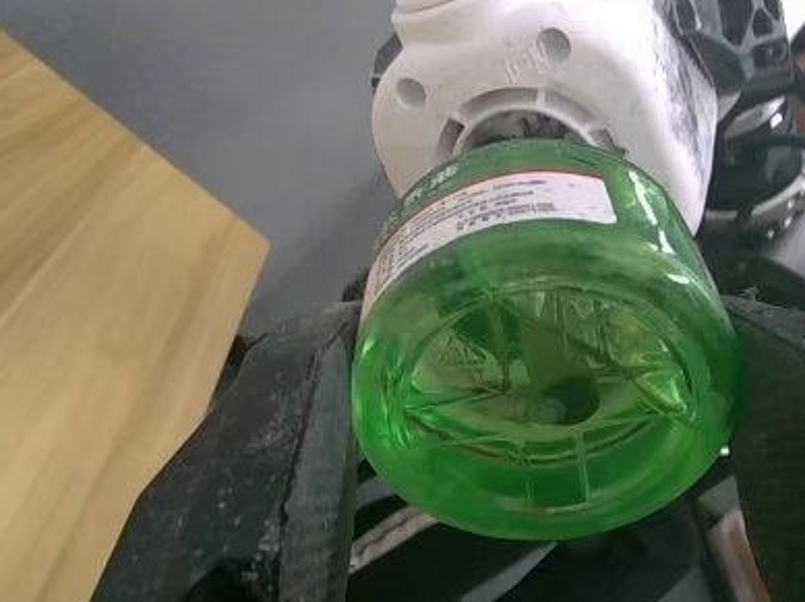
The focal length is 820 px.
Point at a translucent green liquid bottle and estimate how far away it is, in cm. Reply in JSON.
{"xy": [547, 371], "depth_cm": 9.2}
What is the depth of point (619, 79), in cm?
12.1
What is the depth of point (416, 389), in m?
0.093
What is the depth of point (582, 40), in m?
0.119
